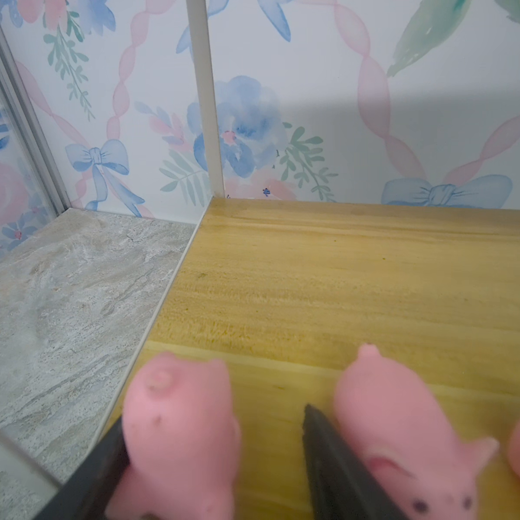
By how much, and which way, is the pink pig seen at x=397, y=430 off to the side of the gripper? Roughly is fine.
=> From here, 5 cm right.
